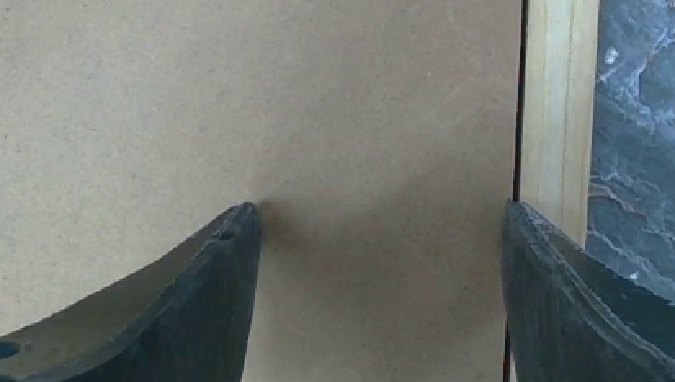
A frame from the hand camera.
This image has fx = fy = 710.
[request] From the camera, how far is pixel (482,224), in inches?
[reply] 6.4 inches from the camera.
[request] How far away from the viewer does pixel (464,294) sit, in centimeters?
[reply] Looks like 16.5 centimeters.
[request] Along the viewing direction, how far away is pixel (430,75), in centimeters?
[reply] Roughly 15.9 centimeters.
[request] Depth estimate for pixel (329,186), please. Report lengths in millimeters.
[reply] It's 164 millimeters away.
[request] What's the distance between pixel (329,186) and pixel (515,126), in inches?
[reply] They're about 1.8 inches apart.
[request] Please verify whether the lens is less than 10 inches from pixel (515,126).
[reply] Yes
